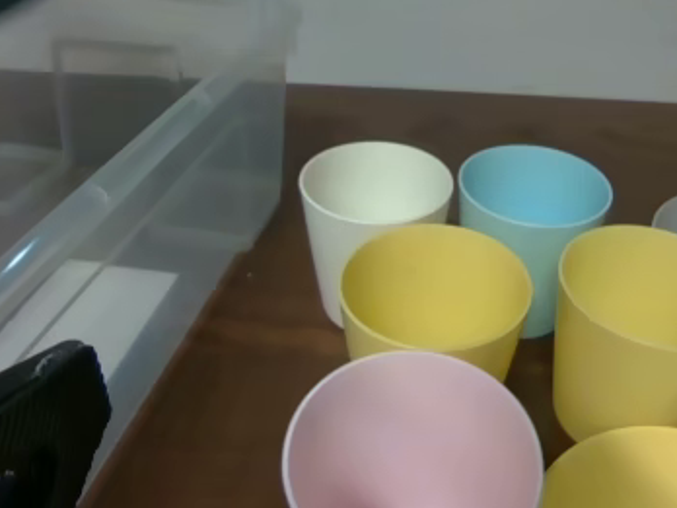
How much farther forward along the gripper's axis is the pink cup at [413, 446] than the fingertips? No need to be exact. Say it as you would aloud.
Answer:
Ten centimetres
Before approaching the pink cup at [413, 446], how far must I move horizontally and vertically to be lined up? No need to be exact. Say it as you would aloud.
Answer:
Right one centimetre; down twelve centimetres
